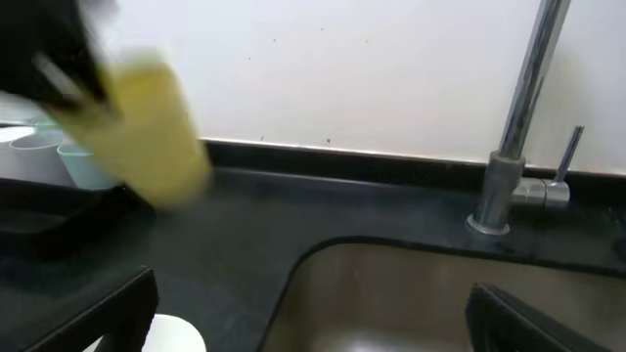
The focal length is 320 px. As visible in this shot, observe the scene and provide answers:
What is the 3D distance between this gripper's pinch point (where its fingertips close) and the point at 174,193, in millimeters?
187

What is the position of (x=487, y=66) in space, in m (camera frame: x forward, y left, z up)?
(0.429, -0.237, 0.153)

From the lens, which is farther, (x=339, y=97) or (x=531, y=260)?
(x=339, y=97)

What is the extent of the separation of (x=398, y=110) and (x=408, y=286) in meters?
0.261

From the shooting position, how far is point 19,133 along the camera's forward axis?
0.467m

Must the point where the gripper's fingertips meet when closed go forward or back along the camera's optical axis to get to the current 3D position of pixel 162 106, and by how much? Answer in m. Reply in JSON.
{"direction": "forward", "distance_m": 0.122}

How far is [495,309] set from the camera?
0.083 metres

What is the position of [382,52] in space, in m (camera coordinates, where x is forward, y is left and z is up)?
(0.448, -0.100, 0.178)

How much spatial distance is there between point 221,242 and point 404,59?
34.5 cm

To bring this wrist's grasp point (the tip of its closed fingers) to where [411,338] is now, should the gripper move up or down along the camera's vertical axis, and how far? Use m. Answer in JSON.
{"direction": "down", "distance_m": 0.102}

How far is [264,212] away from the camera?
429mm

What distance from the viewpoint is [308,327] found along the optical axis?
0.281 meters

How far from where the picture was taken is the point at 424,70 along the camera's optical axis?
17.59 inches

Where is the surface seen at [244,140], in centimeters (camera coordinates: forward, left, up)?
(54.6, 11.5, 6.6)

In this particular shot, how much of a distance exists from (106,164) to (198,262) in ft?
0.513

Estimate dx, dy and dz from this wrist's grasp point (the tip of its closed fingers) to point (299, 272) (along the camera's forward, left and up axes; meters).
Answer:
(0.240, 0.013, -0.063)

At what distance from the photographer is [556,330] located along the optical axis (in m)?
0.068

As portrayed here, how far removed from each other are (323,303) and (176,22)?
1.500ft

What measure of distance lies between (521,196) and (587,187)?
0.166 meters

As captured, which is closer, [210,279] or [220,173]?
[210,279]

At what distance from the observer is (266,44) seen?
47.4 cm

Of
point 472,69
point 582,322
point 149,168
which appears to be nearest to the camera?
point 149,168

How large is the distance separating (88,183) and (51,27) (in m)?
0.274

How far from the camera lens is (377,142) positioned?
50.2 centimetres

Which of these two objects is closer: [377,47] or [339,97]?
[377,47]

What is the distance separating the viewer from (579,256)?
13.93 inches

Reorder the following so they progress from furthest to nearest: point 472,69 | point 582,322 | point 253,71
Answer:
1. point 253,71
2. point 472,69
3. point 582,322
